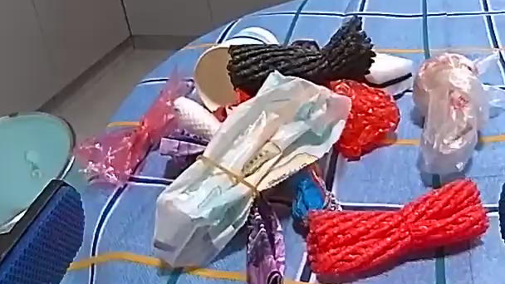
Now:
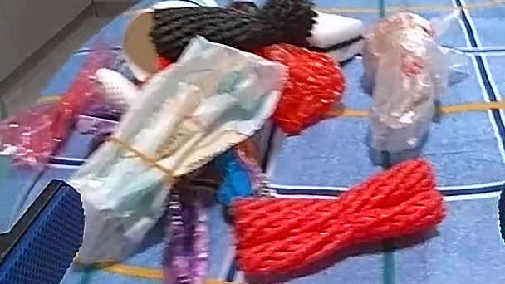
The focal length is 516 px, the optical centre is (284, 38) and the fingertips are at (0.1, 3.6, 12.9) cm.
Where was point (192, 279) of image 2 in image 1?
[277, 277]
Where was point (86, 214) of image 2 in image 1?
[175, 222]
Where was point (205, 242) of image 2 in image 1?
[282, 249]
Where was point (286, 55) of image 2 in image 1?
[348, 89]
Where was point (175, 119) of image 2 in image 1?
[257, 143]
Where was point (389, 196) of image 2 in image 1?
[442, 209]
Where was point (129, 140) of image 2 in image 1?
[217, 160]
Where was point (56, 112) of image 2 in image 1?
[136, 135]
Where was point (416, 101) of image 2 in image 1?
[463, 131]
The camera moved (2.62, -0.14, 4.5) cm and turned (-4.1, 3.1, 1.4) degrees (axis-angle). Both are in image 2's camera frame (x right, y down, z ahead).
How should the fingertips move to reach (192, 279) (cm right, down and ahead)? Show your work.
Same point in image 1: (277, 277)
Lens distortion: too large to triangulate
Depth ≈ 20.6 cm
Right of the camera ≈ -4.0 cm
Down from the camera ≈ 10.6 cm
From the fingertips = (right, down, depth) - fingertips = (-4.0, 10.6, 20.6) - (0.1, 3.6, 12.9) = (-4.1, 7.0, 7.7) cm
Is that point where the fingertips would close? no
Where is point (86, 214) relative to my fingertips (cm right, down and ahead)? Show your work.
Same point in image 1: (175, 222)
Lens distortion: too large to triangulate
Depth ≈ 22.7 cm
Right of the camera ≈ -9.6 cm
Down from the camera ≈ 8.6 cm
From the fingertips = (right, down, depth) - fingertips = (-9.6, 8.6, 22.7) - (0.1, 3.6, 12.9) = (-9.7, 5.0, 9.8) cm
Is that point where the fingertips would close? no
